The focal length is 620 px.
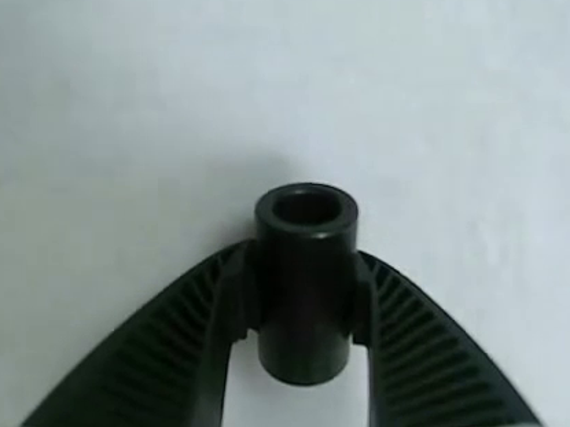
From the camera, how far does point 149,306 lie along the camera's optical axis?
0.355 ft

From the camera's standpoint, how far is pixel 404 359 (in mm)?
96

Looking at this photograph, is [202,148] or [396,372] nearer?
[396,372]

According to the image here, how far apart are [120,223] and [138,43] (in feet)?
0.120

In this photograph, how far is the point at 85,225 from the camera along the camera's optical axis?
0.130 meters

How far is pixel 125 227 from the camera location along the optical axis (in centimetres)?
12.9

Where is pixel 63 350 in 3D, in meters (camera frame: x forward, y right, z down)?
(0.134, -0.045, 0.028)

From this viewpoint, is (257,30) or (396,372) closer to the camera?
(396,372)

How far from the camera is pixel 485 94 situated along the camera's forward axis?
122 millimetres

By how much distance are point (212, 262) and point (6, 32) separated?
2.41 inches

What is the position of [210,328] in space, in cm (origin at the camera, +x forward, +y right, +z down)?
(10.3, -1.2, 1.9)

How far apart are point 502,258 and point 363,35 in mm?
54

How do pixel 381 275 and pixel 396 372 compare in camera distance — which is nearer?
pixel 396 372

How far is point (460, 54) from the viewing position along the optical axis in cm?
12.1

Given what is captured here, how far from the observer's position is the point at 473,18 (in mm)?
120

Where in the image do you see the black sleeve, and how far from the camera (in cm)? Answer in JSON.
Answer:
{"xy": [308, 261], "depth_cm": 11.1}

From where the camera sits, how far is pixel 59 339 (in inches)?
5.25

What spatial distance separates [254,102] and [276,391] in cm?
6.1
